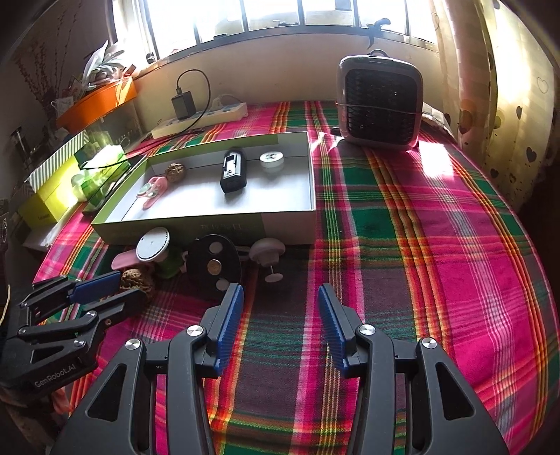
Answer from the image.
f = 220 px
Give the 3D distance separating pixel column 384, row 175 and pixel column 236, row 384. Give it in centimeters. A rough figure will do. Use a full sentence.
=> The distance from pixel column 384, row 175 to pixel column 236, row 384 is 24 cm.
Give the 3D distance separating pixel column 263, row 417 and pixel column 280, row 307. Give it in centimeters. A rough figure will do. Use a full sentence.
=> The distance from pixel column 263, row 417 to pixel column 280, row 307 is 7 cm.
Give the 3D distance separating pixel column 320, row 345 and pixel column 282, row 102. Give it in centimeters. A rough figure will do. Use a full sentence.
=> The distance from pixel column 320, row 345 to pixel column 282, row 102 is 54 cm.
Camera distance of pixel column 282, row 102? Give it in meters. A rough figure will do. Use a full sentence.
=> Pixel column 282, row 102 has a depth from the camera of 0.48 m.
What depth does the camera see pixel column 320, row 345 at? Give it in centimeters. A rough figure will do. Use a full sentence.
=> The distance from the camera to pixel column 320, row 345 is 12 cm.
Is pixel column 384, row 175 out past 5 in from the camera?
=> yes
